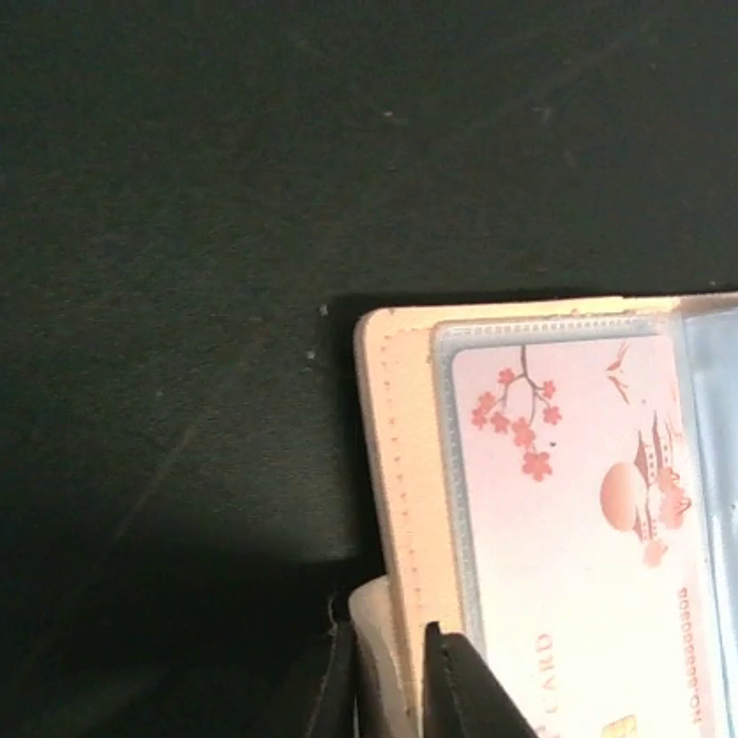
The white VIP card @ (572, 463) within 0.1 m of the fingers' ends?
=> Yes
